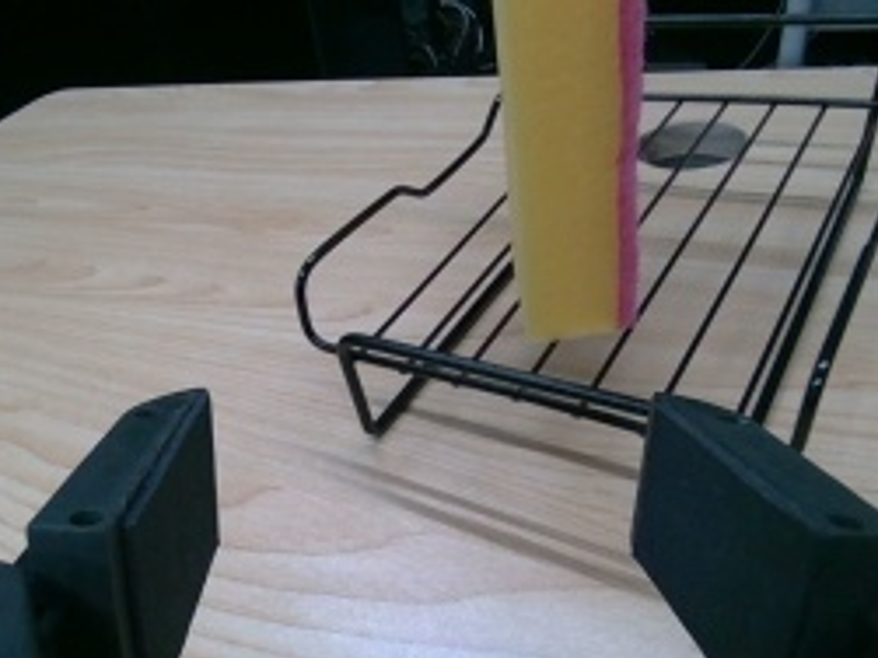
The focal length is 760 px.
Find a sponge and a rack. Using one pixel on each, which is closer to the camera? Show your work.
Sponge: at (571, 43), depth ≈ 16.1 cm
Rack: at (771, 166), depth ≈ 32.2 cm
Depths: 16.1 < 32.2
Answer: sponge
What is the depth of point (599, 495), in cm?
21.6
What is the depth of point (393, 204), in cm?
37.0
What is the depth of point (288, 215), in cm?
38.7
